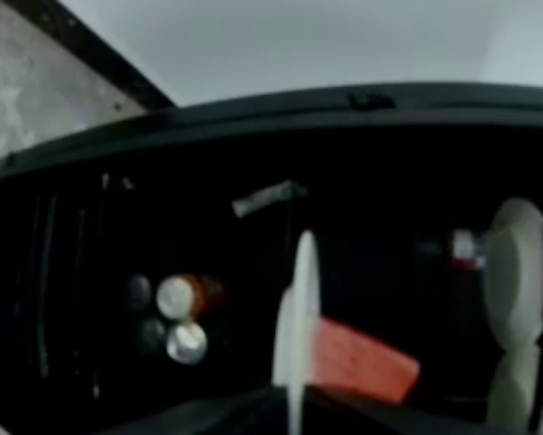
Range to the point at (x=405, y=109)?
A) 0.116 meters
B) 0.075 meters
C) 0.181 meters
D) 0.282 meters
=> C)
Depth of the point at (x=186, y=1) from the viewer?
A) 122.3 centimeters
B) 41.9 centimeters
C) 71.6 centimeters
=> B)
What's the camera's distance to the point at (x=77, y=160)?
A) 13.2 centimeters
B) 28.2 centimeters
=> B)
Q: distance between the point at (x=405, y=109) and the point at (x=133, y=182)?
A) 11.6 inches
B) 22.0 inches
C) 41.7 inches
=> A)
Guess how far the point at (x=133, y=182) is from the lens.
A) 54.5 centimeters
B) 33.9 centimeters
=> B)
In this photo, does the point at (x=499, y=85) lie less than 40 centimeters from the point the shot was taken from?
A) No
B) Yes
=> B)
